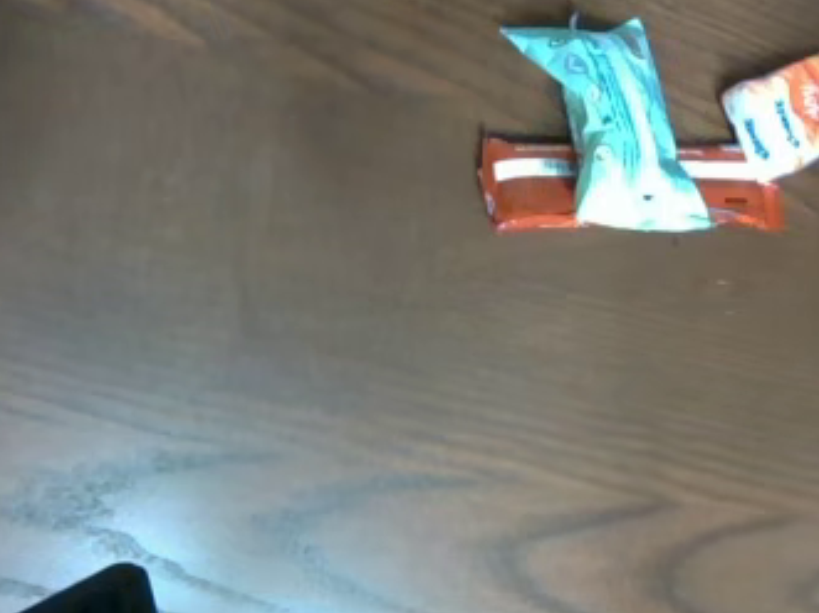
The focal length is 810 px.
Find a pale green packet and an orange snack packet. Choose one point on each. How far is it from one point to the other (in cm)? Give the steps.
Pale green packet: at (639, 194), depth ≈ 37.7 cm
Orange snack packet: at (523, 169), depth ≈ 40.1 cm
Gap across the image ≈ 5.7 cm
Depth gap = 40.1 − 37.7 = 2.4 cm
Distance = √(gap across the image² + depth gap²) = √(5.7² + 2.4²) = 6.2 cm
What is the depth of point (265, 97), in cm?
38.1
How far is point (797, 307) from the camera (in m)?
0.48
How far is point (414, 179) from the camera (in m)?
0.40
